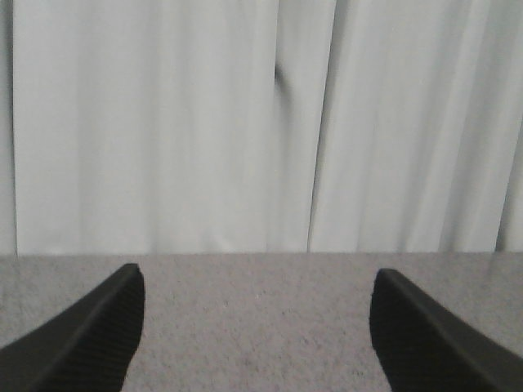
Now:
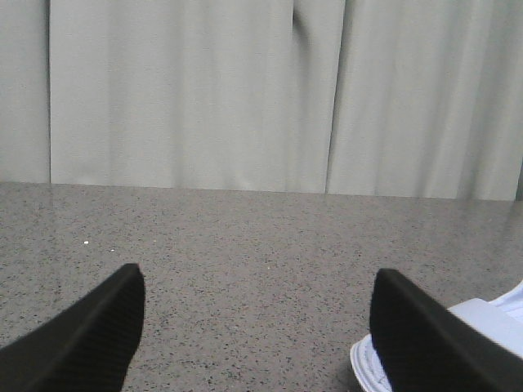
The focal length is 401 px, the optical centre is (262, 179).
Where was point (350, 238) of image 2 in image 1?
[332, 318]
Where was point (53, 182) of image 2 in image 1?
[20, 254]
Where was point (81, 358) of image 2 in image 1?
on the gripper
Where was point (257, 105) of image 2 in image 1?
[238, 167]
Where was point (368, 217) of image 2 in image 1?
[350, 285]
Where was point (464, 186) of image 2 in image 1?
[445, 238]
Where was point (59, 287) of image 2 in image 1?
out of view
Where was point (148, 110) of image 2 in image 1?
[122, 176]
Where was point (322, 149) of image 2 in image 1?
[304, 208]
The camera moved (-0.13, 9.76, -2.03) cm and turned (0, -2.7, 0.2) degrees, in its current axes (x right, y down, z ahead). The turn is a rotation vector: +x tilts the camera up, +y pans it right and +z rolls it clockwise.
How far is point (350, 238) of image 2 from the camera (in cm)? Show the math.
In image 1: (332, 318)
Lens distortion: small
Corrected for the turn = (332, 318) rotated by (0, 2.7, -0.2) degrees = (352, 319)
Shift in y = 319 - 238 = 81 px
Pixels from centre = 319 - 179 = 140 px
Depth = (focal length * move down - pixels from centre * move ahead) / shift = (401 * 9.76 - 140 * (-2.03)) / 81 = (3913.76 - (-284.2)) / 81 = 4197.96 / 81 = 51.8 cm
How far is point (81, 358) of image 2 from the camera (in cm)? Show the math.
In image 1: it moves with the camera, so can't triangulate
Depth by eye ≈ 7.5 cm
